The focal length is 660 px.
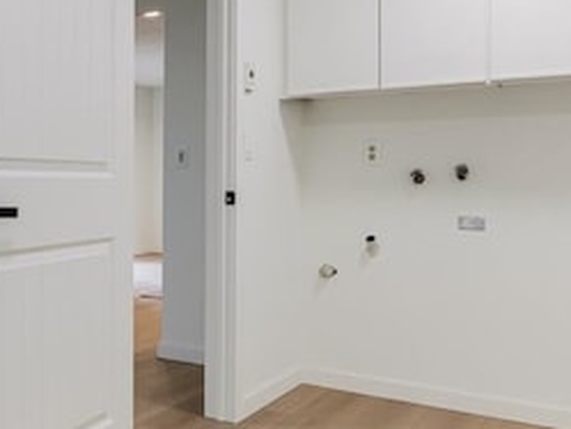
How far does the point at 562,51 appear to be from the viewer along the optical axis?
287 centimetres

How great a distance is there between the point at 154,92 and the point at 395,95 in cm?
631

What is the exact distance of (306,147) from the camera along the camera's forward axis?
3529 mm

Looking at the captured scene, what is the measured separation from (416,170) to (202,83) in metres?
1.36

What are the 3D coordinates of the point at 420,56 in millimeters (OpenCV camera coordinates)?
(544, -691, 3059)

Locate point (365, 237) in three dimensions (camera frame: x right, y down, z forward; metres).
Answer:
(0.35, 0.11, 3.43)

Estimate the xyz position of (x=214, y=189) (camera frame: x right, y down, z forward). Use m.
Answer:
(-0.32, -0.11, 2.86)

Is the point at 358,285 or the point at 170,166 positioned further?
the point at 170,166

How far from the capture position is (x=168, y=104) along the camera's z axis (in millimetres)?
4047

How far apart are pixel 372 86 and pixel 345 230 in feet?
2.43

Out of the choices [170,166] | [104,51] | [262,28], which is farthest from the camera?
[170,166]

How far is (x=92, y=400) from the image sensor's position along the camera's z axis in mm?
1923

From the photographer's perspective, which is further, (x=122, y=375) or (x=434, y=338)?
(x=434, y=338)

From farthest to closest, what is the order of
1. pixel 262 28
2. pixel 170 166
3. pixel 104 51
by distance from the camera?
pixel 170 166, pixel 262 28, pixel 104 51

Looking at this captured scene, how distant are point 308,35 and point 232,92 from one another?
0.62 metres

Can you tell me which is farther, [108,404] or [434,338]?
[434,338]

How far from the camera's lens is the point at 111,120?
6.40 feet

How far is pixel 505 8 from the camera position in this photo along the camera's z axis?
293cm

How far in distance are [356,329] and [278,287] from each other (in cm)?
45

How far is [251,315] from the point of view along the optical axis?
119 inches

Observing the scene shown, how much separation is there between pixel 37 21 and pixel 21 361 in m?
0.90

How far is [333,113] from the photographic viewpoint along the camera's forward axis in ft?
11.4

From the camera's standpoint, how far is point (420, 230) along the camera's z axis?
3.34 meters
